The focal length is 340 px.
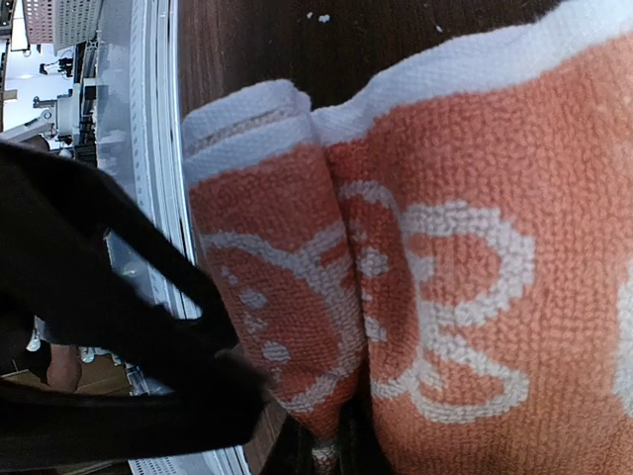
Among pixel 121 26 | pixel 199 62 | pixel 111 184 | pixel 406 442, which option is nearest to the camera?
pixel 406 442

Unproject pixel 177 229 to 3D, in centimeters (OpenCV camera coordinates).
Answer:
(-9.3, -0.4, 20.4)

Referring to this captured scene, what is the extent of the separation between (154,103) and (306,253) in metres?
0.21

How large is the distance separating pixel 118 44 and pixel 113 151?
0.14 meters

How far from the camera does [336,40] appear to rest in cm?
8.3

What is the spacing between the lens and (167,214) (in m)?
0.21

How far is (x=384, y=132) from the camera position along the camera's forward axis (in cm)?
6.1

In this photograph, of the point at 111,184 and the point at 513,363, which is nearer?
the point at 513,363

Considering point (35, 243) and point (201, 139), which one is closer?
point (35, 243)

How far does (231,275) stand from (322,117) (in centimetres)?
4.2

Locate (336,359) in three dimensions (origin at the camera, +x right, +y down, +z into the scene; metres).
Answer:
(0.004, 0.029, 0.076)

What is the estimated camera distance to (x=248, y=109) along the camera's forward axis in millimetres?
69

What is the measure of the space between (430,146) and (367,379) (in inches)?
2.31

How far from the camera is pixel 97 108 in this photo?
49.6 centimetres

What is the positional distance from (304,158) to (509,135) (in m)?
0.04

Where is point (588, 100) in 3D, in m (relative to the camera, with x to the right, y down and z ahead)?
(0.042, -0.021, 0.038)

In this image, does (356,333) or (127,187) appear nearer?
(356,333)

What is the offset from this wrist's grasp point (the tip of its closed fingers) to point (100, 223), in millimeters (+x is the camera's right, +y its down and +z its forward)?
(-74, -59, 1)

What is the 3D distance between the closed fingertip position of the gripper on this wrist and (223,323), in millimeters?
45

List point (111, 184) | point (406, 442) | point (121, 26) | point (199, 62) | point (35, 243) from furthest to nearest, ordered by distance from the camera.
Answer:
point (121, 26)
point (199, 62)
point (111, 184)
point (406, 442)
point (35, 243)

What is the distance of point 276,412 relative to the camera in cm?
15.1

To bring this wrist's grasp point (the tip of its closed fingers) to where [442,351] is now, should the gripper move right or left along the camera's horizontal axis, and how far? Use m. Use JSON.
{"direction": "right", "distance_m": 0.020}

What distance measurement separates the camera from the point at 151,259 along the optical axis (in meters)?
0.10

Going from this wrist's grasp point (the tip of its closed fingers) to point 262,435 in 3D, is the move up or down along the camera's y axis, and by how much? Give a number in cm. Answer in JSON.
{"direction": "down", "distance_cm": 6.6}

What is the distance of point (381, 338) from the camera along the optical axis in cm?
7.4

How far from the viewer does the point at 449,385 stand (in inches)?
2.16
